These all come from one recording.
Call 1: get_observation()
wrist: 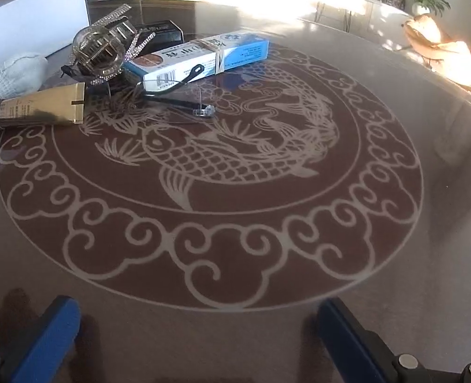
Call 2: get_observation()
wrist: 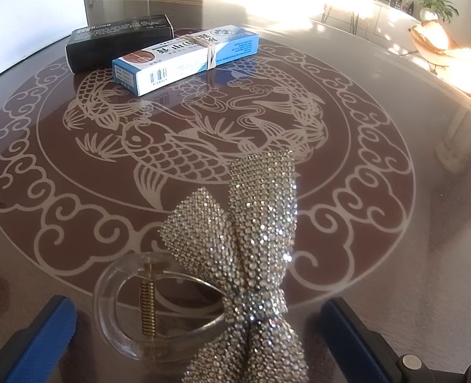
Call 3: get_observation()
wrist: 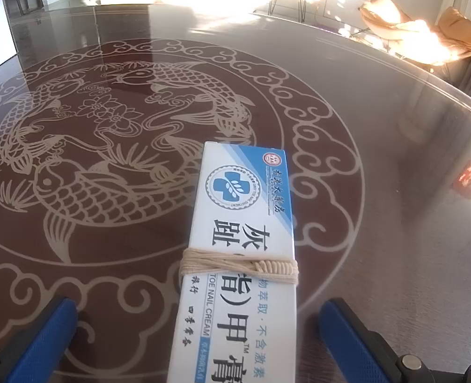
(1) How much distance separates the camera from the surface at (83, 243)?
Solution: 12.5 cm.
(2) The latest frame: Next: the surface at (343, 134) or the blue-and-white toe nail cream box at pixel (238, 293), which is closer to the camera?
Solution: The blue-and-white toe nail cream box at pixel (238, 293).
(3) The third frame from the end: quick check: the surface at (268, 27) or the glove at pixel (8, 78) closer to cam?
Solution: The glove at pixel (8, 78).
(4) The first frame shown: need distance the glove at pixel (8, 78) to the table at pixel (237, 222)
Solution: 25.0 cm.
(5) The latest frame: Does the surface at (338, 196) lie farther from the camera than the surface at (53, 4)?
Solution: No.
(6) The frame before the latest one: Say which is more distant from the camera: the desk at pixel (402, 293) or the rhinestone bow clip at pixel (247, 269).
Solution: The desk.
